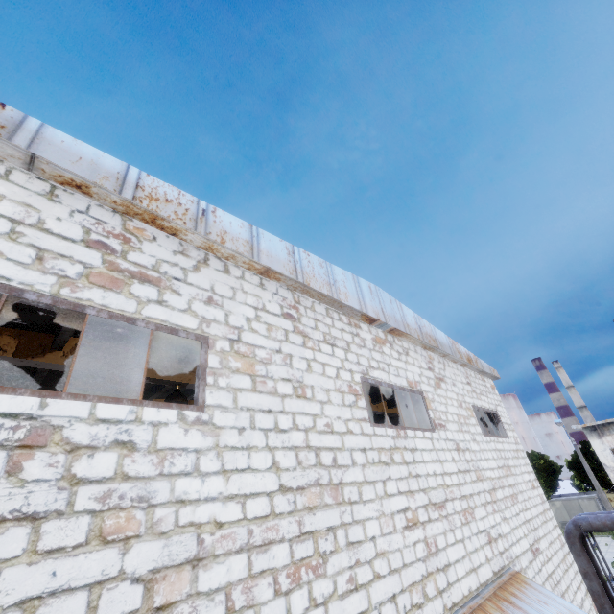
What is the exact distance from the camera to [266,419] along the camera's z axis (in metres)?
4.39

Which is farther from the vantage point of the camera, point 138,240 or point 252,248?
point 252,248

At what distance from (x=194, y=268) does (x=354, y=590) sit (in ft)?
16.5

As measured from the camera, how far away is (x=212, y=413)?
387 cm

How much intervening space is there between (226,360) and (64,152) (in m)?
3.28

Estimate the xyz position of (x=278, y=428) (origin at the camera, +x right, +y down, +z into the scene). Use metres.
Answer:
(-0.41, 1.77, 4.47)

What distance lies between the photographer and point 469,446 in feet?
29.3

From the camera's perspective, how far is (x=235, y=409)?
162 inches

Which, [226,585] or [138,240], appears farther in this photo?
[138,240]

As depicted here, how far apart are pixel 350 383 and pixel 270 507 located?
9.60 feet

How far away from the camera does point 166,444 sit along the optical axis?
10.9 feet

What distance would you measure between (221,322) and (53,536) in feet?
9.16

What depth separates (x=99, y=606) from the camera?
8.02 ft

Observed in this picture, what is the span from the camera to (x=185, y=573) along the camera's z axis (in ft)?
9.62

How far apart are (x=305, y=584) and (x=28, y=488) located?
3.16m

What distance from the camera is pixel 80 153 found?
154 inches

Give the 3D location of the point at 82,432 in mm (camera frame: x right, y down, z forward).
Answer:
(-2099, 1173, 2877)

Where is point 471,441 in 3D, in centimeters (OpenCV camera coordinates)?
(493, 404, 920)

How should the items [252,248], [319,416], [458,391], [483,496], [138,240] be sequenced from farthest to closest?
1. [458,391]
2. [483,496]
3. [252,248]
4. [319,416]
5. [138,240]

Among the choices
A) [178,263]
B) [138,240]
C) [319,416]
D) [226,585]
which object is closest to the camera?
[226,585]

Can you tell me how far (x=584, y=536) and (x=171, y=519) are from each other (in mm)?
18813

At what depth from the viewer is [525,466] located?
11.7 m
